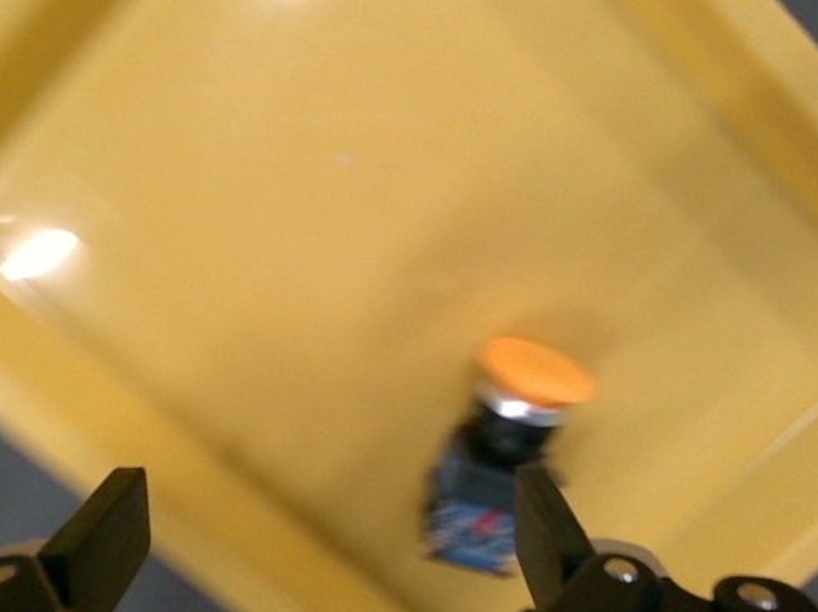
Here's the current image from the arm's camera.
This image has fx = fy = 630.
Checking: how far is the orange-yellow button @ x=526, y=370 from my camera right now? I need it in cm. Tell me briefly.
Relative to the camera, the orange-yellow button @ x=526, y=370 sits at a depth of 21.8cm.

